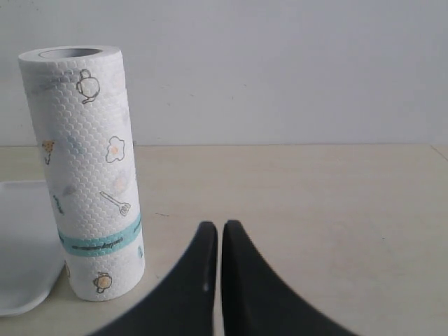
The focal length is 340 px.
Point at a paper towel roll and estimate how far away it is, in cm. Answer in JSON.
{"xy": [75, 84], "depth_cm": 27.2}
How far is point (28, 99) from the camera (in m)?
0.287
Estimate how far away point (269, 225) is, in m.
0.473
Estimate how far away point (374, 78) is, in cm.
64.2
